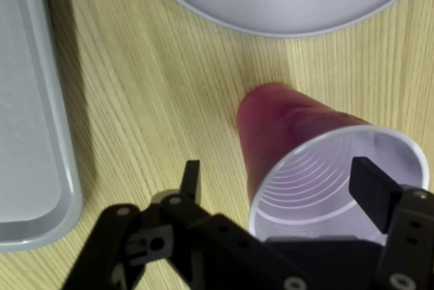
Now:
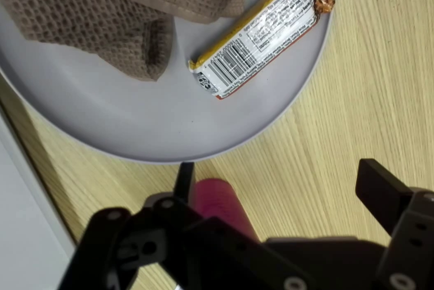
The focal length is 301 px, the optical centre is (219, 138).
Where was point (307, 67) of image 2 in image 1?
out of view
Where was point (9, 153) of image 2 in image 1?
out of view
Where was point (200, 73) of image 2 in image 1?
out of view
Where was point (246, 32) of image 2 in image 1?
out of view
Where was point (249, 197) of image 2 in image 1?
hidden
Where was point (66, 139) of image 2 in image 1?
out of view
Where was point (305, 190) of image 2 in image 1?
hidden
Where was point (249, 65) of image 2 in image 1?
out of view
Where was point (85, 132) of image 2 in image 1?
out of view
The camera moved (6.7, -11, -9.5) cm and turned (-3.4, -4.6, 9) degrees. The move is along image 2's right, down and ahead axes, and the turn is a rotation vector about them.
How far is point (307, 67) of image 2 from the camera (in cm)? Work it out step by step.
Match in image 1: out of view, so can't triangulate
Estimated depth ≈ 26.8 cm
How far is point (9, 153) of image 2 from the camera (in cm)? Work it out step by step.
Match in image 1: out of view, so can't triangulate
Estimated depth ≈ 27.1 cm
